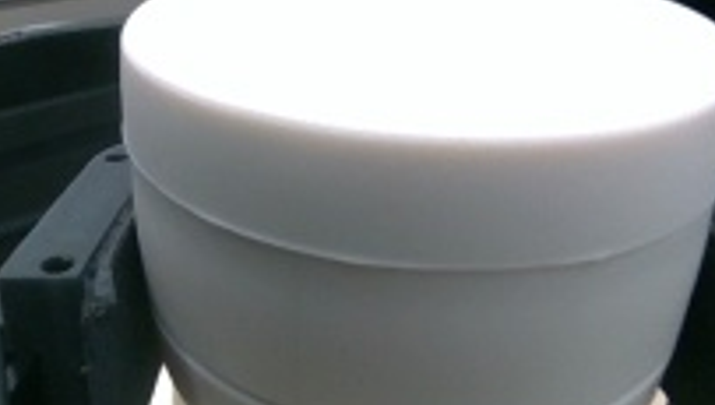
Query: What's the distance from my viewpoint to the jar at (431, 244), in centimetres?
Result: 5.7 cm
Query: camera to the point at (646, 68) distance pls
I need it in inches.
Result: 2.6 in
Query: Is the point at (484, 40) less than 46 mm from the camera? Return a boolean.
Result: False
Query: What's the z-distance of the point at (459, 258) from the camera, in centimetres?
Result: 5.8 cm
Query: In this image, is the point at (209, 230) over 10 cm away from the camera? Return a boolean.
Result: False
